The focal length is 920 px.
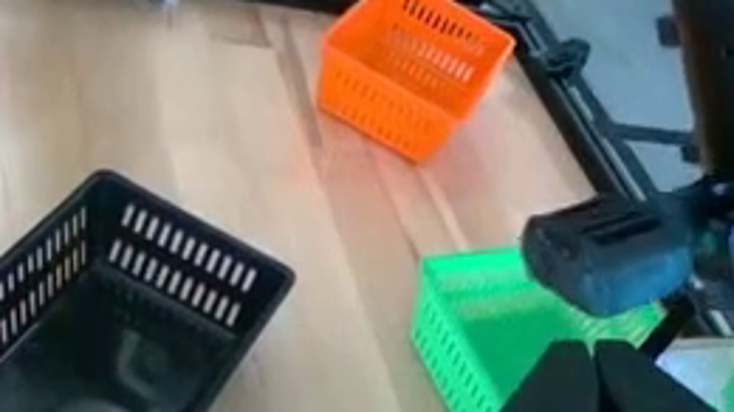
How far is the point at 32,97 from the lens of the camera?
57.8cm

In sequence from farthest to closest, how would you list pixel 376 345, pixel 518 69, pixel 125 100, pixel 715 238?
pixel 518 69 > pixel 125 100 > pixel 376 345 > pixel 715 238

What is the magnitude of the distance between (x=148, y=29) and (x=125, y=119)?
0.329ft

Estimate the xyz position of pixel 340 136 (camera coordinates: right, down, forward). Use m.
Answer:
(-0.016, -0.048, 0.658)

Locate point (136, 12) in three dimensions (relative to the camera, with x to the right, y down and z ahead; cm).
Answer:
(-15.7, -13.4, 67.5)

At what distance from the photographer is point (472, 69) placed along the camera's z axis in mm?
743

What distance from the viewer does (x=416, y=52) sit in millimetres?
747

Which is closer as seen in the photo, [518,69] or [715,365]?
[715,365]

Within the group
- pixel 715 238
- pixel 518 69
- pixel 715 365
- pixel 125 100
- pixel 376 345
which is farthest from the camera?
pixel 518 69

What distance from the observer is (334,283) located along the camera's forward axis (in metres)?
0.554

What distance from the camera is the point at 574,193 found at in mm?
716

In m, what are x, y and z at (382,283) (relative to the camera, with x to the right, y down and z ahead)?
(0.011, 0.048, 0.568)

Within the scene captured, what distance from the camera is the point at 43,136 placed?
0.556 meters

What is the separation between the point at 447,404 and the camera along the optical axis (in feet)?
1.689

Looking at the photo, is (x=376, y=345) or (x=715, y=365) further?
(x=376, y=345)

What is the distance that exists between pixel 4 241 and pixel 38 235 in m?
0.068

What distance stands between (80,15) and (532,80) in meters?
0.374

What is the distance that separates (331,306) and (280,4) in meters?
0.306

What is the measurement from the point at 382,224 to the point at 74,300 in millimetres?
203

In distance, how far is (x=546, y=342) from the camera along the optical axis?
576mm

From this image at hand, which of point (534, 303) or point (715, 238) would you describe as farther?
point (534, 303)

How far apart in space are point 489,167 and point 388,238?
13.7 cm

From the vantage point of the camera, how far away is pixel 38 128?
22.05 inches
